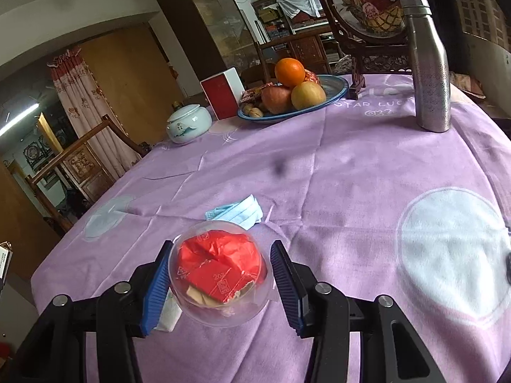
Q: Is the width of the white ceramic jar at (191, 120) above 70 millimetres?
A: yes
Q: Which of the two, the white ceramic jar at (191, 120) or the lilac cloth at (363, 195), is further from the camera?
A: the white ceramic jar
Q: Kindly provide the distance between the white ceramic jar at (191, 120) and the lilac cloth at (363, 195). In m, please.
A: 0.495 metres
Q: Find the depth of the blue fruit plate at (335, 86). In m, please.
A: 0.509 metres
